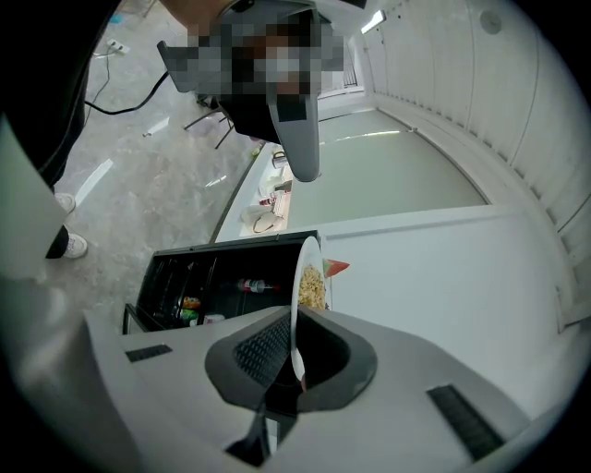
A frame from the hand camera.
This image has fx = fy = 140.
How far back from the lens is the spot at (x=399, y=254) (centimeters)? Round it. 58 centimetres
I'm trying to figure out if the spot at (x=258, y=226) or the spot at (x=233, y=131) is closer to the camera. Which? the spot at (x=258, y=226)
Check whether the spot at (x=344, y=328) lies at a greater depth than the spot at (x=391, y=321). no
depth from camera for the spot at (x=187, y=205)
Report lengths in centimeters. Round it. 94 centimetres
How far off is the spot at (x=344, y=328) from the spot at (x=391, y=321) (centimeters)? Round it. 58 centimetres
